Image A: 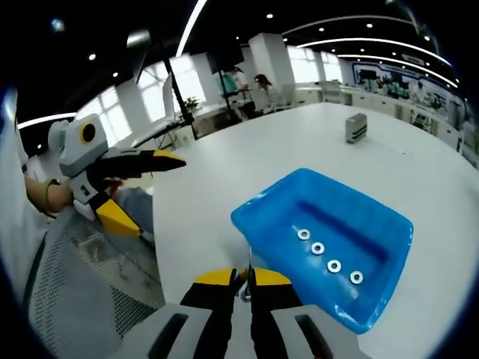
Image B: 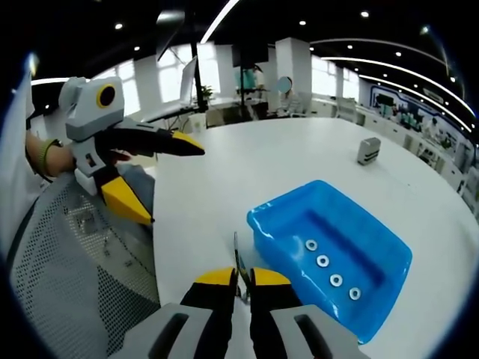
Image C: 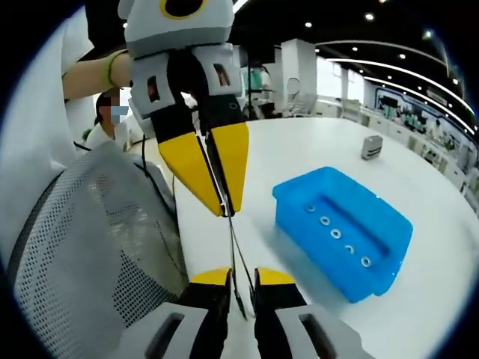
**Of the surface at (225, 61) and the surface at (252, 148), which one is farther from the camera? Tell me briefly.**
the surface at (252, 148)

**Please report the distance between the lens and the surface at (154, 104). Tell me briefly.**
I'd estimate 2.7in.

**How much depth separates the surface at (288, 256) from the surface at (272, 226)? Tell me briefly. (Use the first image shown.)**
It's 1.5in deeper.

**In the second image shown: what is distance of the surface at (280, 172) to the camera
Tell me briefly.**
I'd say 12.4in.

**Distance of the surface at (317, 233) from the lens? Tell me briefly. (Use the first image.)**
6.7in or so.

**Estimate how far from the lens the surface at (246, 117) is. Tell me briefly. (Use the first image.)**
I'd estimate 89.1in.

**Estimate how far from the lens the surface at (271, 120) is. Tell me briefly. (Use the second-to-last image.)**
The depth is 28.3in.

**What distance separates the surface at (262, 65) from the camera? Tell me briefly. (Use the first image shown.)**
Roughly 113.5in.

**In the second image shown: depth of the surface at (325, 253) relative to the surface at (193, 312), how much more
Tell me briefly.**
The gap is 4.4in.

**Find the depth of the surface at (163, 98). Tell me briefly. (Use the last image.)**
The depth is 2.8in.

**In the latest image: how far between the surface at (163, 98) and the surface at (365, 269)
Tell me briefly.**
~9.6in

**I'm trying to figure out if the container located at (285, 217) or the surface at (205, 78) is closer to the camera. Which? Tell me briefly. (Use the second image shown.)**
The closer one is the container located at (285, 217).

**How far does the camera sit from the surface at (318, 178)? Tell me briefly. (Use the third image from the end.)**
Estimated at 7.0in.

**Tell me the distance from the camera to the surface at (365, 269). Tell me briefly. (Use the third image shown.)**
The camera is 4.9in from the surface at (365, 269).

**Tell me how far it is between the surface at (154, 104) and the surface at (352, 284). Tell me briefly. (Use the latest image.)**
Around 7.9in.

